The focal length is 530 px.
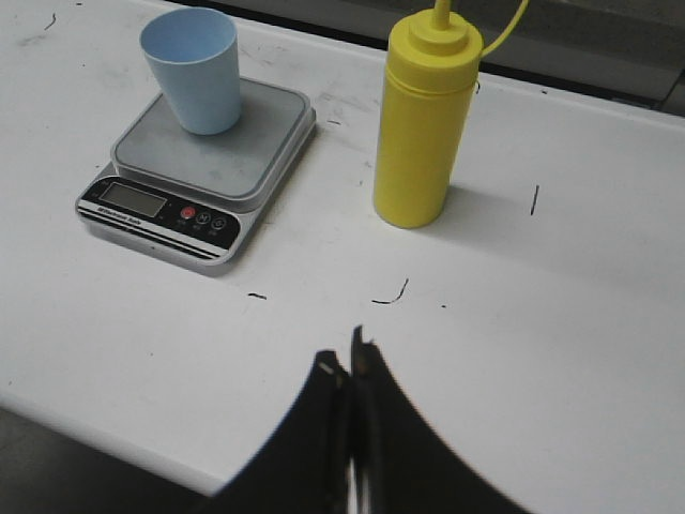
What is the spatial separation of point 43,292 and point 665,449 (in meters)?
0.465

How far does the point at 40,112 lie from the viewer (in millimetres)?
542

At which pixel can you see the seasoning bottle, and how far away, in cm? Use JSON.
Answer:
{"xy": [423, 122], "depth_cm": 36.1}

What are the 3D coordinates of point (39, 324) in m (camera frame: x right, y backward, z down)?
(-0.227, -0.402, 0.061)

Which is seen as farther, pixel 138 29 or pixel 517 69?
pixel 138 29

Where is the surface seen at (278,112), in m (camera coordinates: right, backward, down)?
(-0.056, -0.489, -0.122)

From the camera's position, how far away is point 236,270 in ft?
1.417

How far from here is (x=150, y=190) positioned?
0.454 m

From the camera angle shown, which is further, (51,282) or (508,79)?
(508,79)

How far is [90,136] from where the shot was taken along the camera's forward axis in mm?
523

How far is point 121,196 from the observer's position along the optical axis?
1.476ft

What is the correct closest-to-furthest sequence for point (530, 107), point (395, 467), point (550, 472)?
point (395, 467) < point (550, 472) < point (530, 107)

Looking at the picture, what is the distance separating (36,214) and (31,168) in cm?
6.0

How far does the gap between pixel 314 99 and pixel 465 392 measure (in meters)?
0.338

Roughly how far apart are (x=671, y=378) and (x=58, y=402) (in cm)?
43.4

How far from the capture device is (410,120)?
0.362 metres

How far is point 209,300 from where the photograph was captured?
1.364ft

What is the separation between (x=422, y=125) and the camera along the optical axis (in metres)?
0.363
